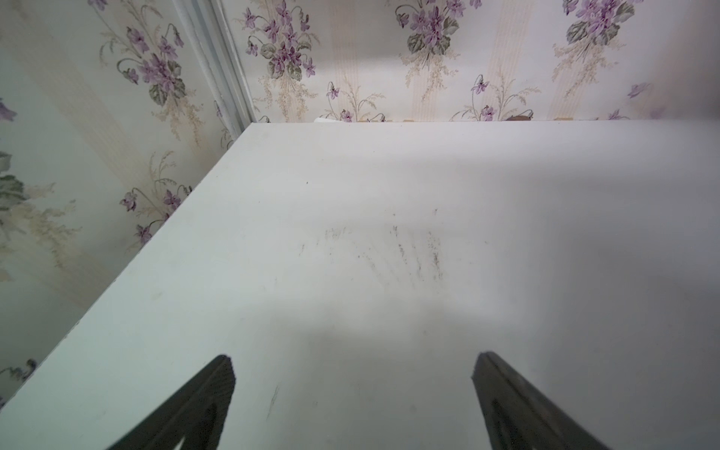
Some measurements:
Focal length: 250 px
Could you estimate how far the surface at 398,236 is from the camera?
24.2 centimetres
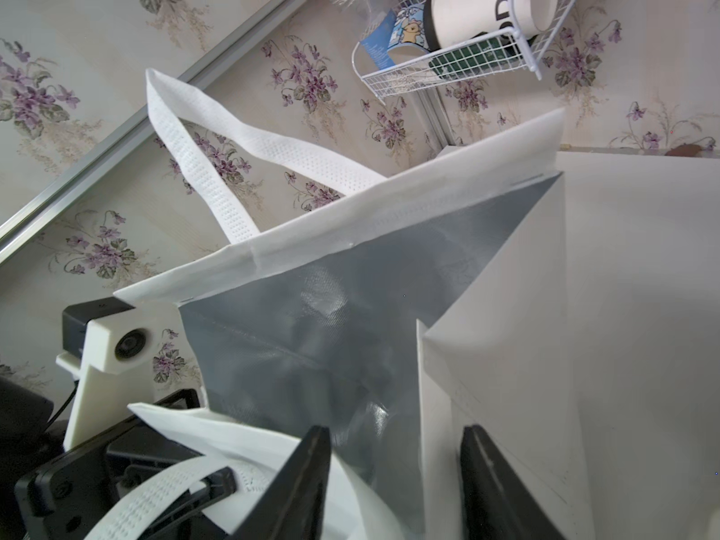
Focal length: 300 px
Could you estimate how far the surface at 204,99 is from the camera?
17.7 centimetres
